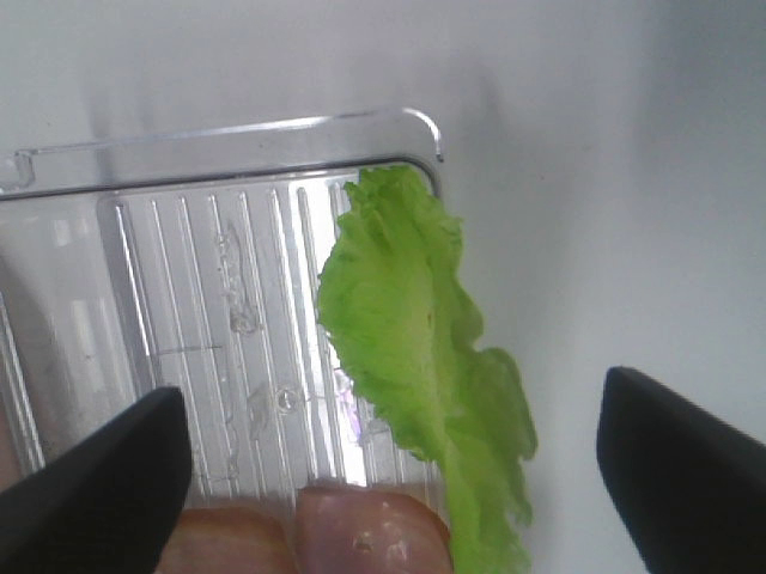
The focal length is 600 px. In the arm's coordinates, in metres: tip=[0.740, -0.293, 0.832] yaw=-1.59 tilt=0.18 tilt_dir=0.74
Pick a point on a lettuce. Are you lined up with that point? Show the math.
Lettuce: pixel (413, 360)
Spot straight below the gripper: (406, 310)
Offset right in the image ≈ 0.002 m
Offset up in the image ≈ -0.017 m
Image right, in the arm's axes = (cos(yaw), sin(yaw)) = (cos(-1.59), sin(-1.59)) = (-0.019, -1.000)
Image up, in the arm's axes = (-sin(yaw), cos(yaw)) = (1.000, -0.019)
Move = offset right * image right + offset up * image up = 0.002 * (-0.019, -1.000) + (-0.017) * (1.000, -0.019) = (-0.017, -0.002) m
Target = tip + move = (0.740, -0.293) + (-0.017, -0.002) = (0.723, -0.295) m
Length of the move = sqrt((-0.017)^2 + (-0.002)^2) = 0.017 m
Lined up (within 0.02 m)? 0.017 < 0.02, so yes
